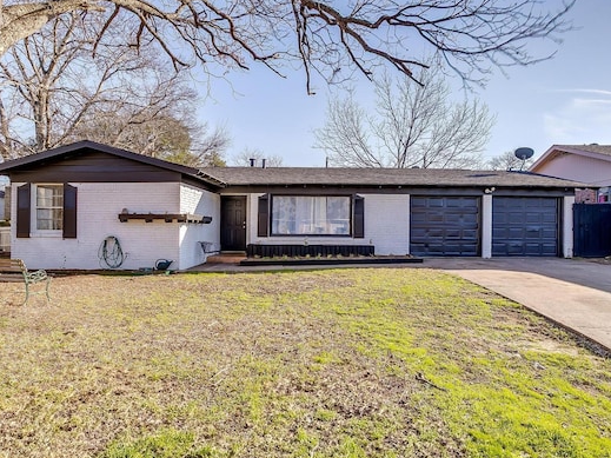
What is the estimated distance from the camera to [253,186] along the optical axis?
41.0ft

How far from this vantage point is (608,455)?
2.11m

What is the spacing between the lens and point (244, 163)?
118 feet

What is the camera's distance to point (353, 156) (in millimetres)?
25756

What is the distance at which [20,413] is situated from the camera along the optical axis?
106 inches

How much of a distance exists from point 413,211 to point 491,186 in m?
2.74

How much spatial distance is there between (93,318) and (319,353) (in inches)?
136

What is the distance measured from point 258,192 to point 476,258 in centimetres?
796

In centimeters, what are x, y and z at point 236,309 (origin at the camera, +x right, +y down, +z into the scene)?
(-107, 125, 569)

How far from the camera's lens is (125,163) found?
977cm

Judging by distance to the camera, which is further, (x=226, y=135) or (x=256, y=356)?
(x=226, y=135)

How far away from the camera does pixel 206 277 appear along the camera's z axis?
8.79m

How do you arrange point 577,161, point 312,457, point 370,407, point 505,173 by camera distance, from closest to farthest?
point 312,457 → point 370,407 → point 505,173 → point 577,161

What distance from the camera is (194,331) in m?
4.58

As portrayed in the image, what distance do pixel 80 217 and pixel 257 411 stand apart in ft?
31.1

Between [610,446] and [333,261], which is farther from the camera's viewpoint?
[333,261]

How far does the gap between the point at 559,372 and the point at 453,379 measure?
108 cm

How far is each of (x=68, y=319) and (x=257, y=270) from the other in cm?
516

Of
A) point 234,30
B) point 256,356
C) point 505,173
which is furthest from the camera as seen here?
point 505,173

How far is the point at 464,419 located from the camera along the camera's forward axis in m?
2.50

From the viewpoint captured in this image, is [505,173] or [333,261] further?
[505,173]

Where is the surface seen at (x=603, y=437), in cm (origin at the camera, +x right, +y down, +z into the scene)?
(196, 137, 230)

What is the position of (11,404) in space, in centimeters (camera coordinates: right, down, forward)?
(-222, 132, 282)
